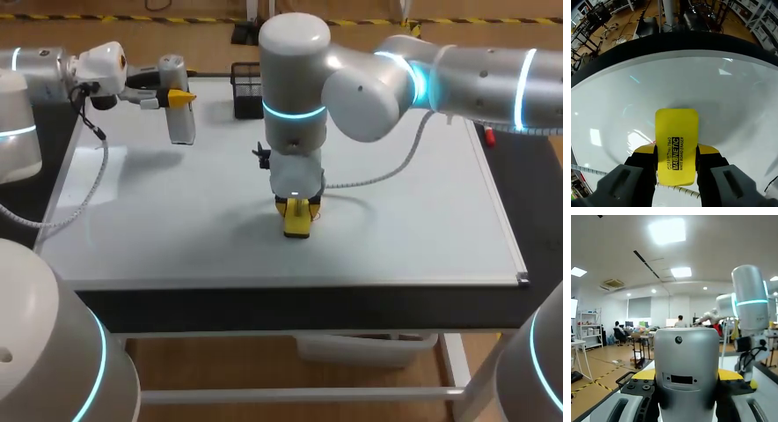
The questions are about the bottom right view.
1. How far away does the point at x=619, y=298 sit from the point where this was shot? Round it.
Roughly 18 feet from the viewpoint.
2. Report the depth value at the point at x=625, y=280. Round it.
Its depth is about 12 feet.
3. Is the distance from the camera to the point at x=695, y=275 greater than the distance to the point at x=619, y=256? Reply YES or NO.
YES
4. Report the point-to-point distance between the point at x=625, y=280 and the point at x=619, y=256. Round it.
~5 feet
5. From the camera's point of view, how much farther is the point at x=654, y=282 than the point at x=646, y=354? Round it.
About 3 feet further away.
